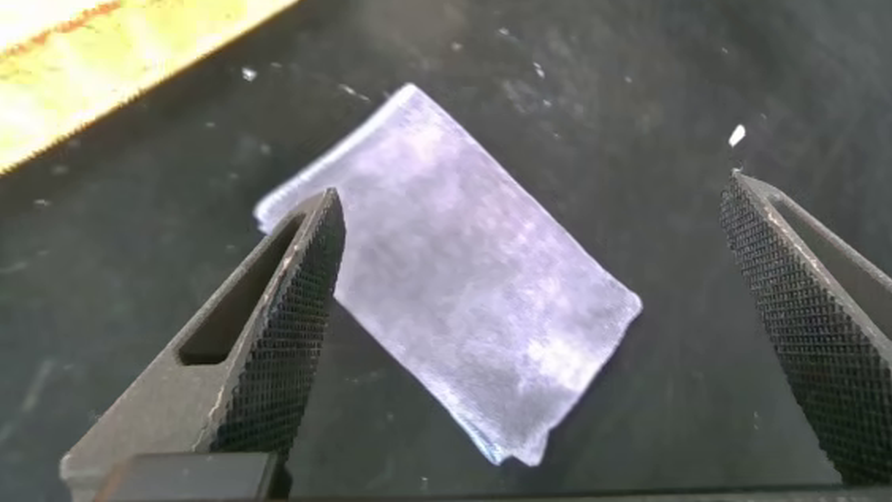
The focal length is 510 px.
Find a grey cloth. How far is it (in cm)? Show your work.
Pixel: (485, 298)
Edges: (336, 148), (580, 395)
Span in pixels = sqrt((580 - 336)^2 + (395 - 148)^2) = 347 px
Actual span: about 18.0 cm
Distance = focal length * actual span / span in pixels = 510 * 18.0 / 347 = 26.5 cm
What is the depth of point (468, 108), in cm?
31.1
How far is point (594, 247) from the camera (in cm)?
29.5
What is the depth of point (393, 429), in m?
0.239
